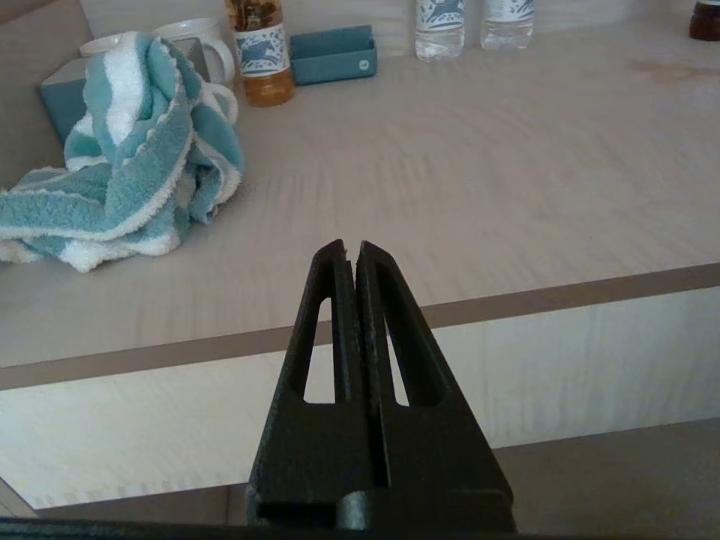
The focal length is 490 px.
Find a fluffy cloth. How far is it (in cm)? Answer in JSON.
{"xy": [147, 178], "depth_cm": 33.3}
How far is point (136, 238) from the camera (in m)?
0.363
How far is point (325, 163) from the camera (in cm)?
47.1
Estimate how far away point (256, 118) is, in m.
0.590
